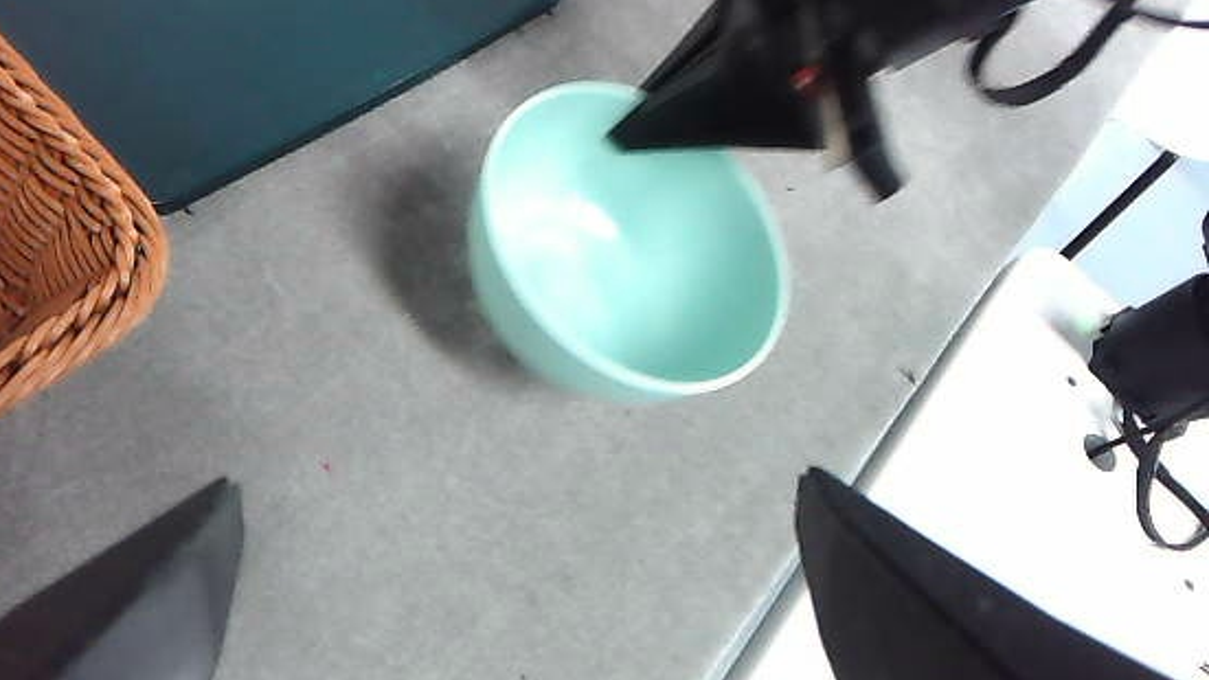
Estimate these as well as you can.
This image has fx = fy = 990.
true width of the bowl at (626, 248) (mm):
120
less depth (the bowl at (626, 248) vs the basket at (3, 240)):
basket
